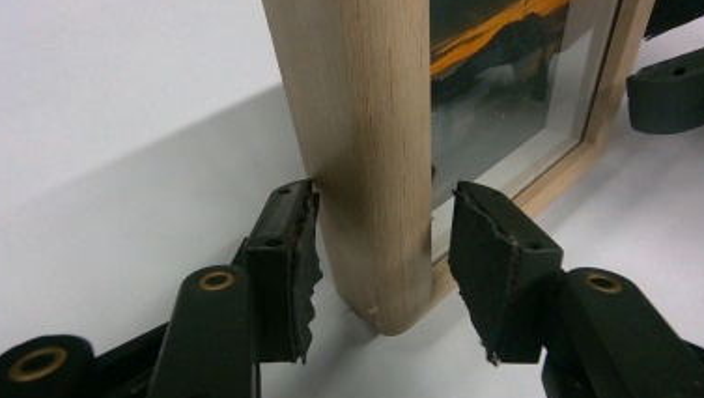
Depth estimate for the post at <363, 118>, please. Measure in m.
Looks like 0.07 metres.
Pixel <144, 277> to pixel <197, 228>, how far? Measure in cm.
Roughly 2 centimetres in a straight line.
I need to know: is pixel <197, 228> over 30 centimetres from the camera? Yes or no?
no
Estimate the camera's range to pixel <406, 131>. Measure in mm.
I'd say 75 millimetres.
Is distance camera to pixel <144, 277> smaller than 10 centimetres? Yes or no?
no
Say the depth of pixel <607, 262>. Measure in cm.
15 centimetres from the camera.
